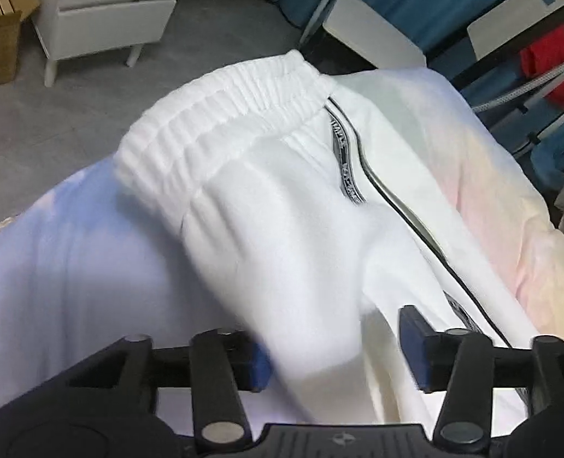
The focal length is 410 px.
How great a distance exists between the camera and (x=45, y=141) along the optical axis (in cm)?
94.3

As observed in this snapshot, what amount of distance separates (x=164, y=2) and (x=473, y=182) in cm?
100.0

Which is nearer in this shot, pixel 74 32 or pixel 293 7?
pixel 74 32

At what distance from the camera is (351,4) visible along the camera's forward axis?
1234 millimetres

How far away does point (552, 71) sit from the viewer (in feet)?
3.469

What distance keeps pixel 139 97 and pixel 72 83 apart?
0.226 meters

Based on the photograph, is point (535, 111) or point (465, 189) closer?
point (465, 189)

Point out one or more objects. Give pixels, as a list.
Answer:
- pastel bedsheet [12,273]

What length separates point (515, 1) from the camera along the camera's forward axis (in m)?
1.069

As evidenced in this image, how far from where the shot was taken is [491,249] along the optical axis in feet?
1.470

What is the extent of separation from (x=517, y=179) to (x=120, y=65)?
1.197 metres

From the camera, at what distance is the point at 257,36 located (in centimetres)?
165.8

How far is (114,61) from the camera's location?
1.188 meters

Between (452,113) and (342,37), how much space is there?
25.45 inches

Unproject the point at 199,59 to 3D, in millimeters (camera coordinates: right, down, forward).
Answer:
(-320, -616, 1396)

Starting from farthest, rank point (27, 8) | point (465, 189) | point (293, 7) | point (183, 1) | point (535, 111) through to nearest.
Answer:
point (293, 7) > point (183, 1) > point (535, 111) > point (27, 8) > point (465, 189)

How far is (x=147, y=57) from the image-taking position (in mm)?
1267

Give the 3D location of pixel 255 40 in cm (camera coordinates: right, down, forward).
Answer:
(-13.6, -80.4, 162.6)
